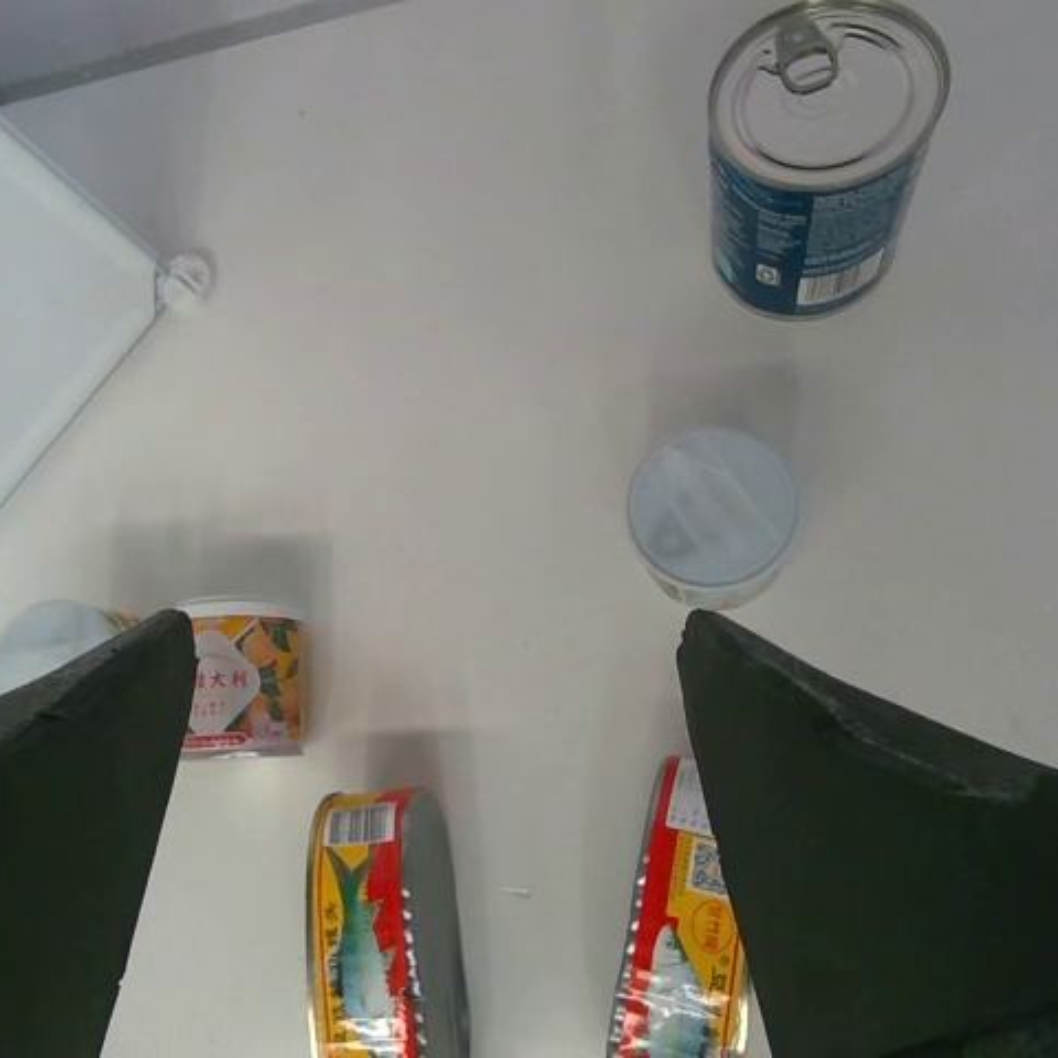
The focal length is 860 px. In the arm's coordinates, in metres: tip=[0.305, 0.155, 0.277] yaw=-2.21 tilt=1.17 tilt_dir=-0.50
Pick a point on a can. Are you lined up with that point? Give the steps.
Can: pixel (827, 98)
Where the gripper would land, going straight down: (615, 702)
Error right in the image ≈ 0.105 m
Error up in the image ≈ 0.223 m
Image right, in the arm's axes = (cos(yaw), sin(yaw)) = (cos(-2.21), sin(-2.21)) = (-0.597, -0.803)
Image up, in the arm's axes = (-sin(yaw), cos(yaw)) = (0.803, -0.597)
Move = error right × image right + error up × image up = 0.105 × (-0.597, -0.803) + 0.223 × (0.803, -0.597) = (0.116, -0.217) m
New position = tip + move = (0.305, 0.155) + (0.116, -0.217) = (0.421, -0.062) m
Distance to move = √(0.116² + (-0.217)²) = 0.246 m
Lined up (within 0.02 m)? 0.246 ≥ 0.02, so no
